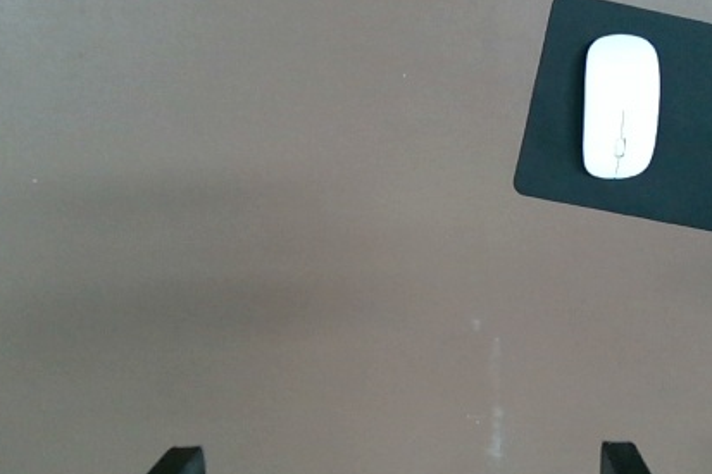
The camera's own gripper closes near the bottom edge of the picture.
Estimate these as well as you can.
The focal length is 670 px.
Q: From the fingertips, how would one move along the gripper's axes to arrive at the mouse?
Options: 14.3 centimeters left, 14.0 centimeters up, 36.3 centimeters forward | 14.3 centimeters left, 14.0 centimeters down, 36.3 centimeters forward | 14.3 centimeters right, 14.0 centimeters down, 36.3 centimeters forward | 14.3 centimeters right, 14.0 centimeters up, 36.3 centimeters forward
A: 14.3 centimeters right, 14.0 centimeters up, 36.3 centimeters forward
